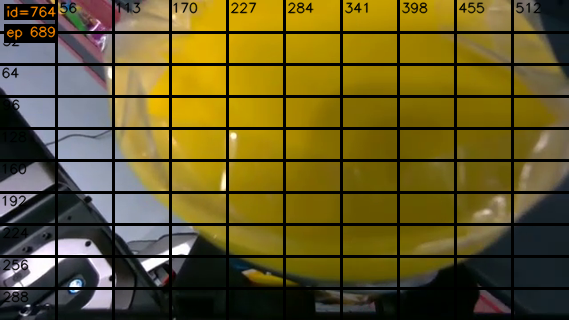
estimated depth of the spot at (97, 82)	1.40 m
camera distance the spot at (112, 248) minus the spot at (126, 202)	-0.91 m
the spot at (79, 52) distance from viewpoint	1.40 m
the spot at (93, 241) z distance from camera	0.39 m
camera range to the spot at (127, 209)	1.29 m
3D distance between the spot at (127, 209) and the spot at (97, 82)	0.64 m
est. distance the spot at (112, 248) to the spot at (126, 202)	1.03 m
